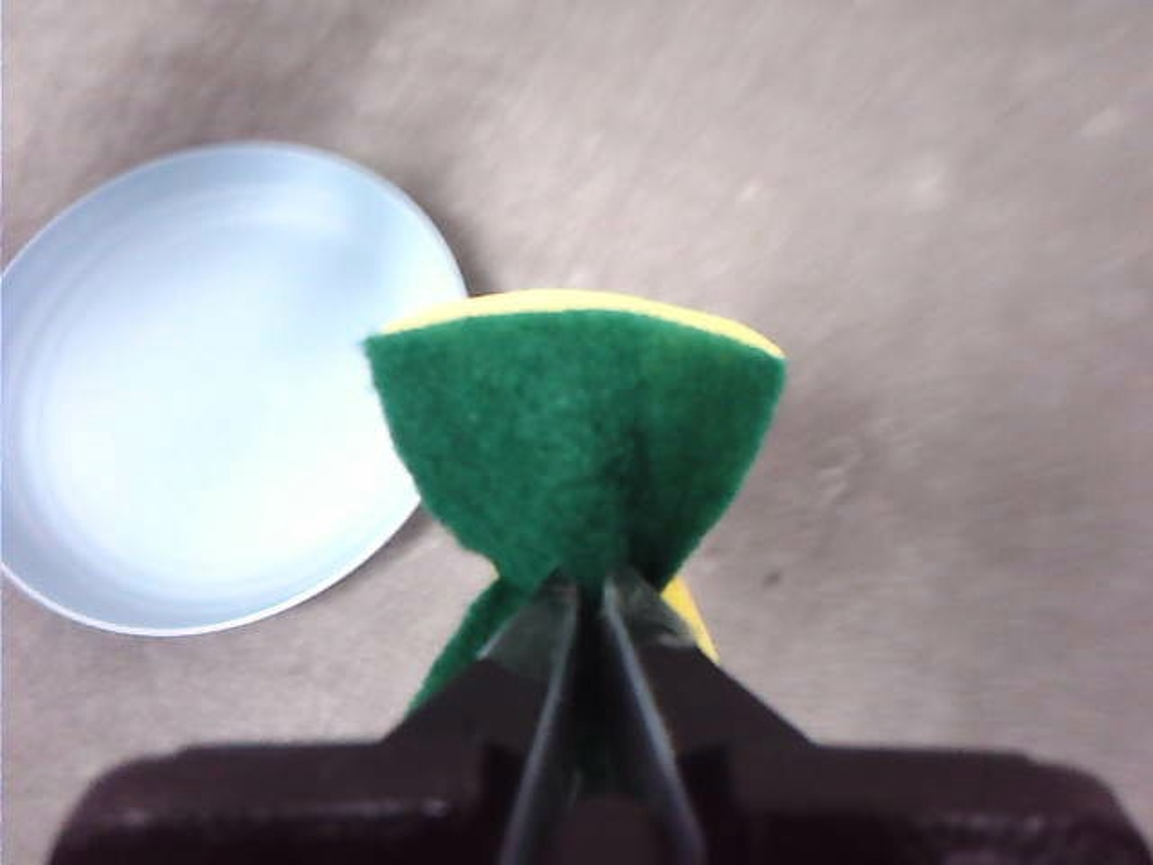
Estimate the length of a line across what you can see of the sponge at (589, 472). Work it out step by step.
Actual span ≈ 6.4 cm
Opposite edges: (423, 500), (758, 445)
Span in pixels = √((758 - 423)² + (500 - 445)²) = 339 px
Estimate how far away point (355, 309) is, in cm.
33.5
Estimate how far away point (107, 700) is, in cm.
29.7
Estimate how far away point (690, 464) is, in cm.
14.3
